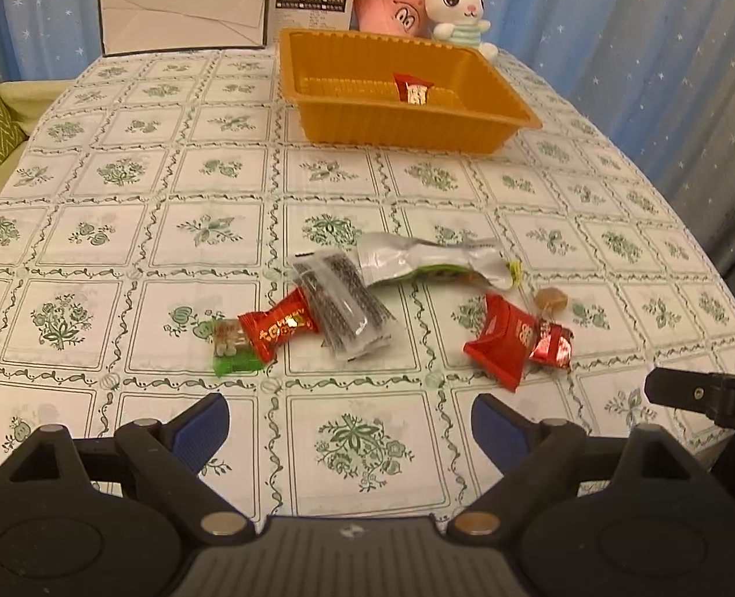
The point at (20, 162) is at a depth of 14.1 in.
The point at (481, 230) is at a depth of 14.7 in.
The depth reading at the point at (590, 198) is 17.9 in.
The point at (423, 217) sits 14.6 in from the camera.
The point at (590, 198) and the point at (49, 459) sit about 20.9 in from each other.
